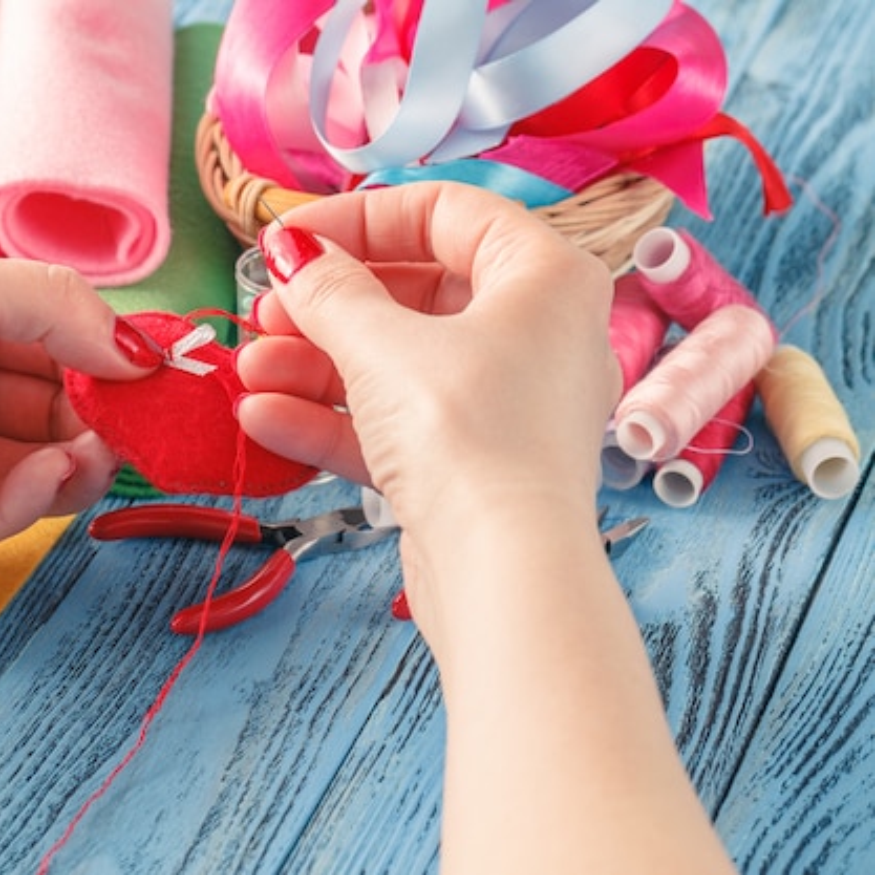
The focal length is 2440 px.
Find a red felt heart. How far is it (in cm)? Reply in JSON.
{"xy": [181, 420], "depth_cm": 84.4}
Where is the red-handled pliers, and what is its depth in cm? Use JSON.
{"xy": [246, 531], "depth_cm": 87.9}
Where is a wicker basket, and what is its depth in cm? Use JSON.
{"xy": [573, 215], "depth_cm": 94.6}
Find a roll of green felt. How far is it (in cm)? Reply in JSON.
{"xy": [189, 221], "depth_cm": 101.8}
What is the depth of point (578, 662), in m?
0.67
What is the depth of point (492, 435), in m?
0.71
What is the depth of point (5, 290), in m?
0.82
